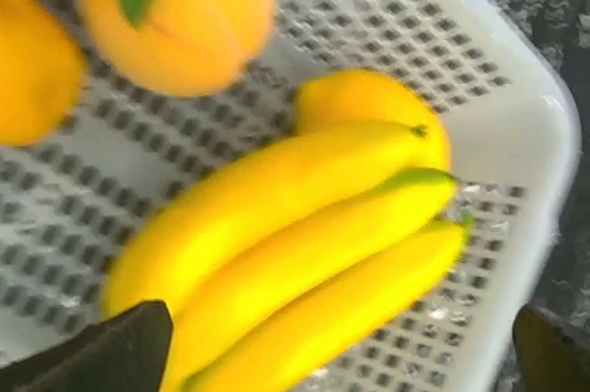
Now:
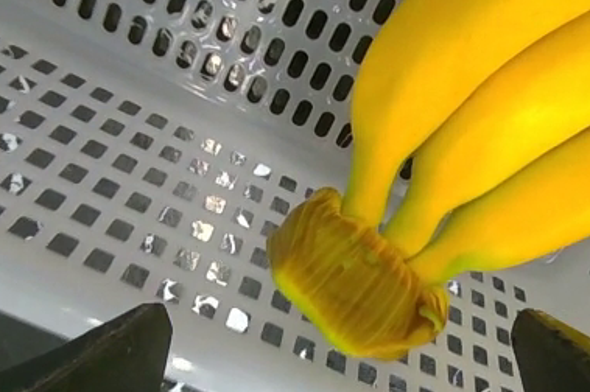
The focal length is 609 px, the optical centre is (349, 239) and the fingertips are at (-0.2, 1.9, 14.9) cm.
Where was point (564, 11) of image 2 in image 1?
[259, 233]
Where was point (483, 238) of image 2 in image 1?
out of view
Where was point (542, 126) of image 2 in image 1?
[247, 310]
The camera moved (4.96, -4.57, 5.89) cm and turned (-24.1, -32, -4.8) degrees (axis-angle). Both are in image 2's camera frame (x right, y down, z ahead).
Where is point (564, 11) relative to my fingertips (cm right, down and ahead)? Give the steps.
Same point in image 1: (259, 233)
Lens distortion: small
With the camera's turn undone = (259, 233) rotated by (24.1, 32, 4.8) degrees = (644, -54)
Shift in x = 644 - 564 = 80 px
Pixels from centre = 644 - 349 = 295 px
Depth = (focal length * move right - pixels from centre * move ahead) / shift = (609 * 4.96 - 295 * 5.89) / 80 = (3020.64 - 1737.55) / 80 = 1283.09 / 80 = 16.0 cm
Right of the camera = (x - centre x) * depth / focal length = (564 - 349) * 16.0 / 609 = 5.6 cm
Down from the camera = (y - centre y) * depth / focal length = (11 - 239) * 16.0 / 609 = -6.0 cm
Offset = (right, down, depth) - fingertips = (5.6, -6.0, 16.0) - (-0.2, 1.9, 14.9) = (5.8, -7.9, 1.1) cm
If I closed now, would that point be between the fingertips? no
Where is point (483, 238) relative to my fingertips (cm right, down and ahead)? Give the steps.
Same point in image 1: out of view, so can't triangulate
Depth: about 18.5 cm
Right of the camera = (x - centre x) * depth / focal length = (483 - 349) * 18.5 / 609 = 4.1 cm
Down from the camera = (y - centre y) * depth / focal length = (238 - 239) * 18.5 / 609 = 0.0 cm
Offset = (right, down, depth) - fingertips = (4.1, 0.0, 18.5) - (-0.2, 1.9, 14.9) = (4.3, -1.9, 3.6) cm
If I closed now, would that point be between the fingertips? no
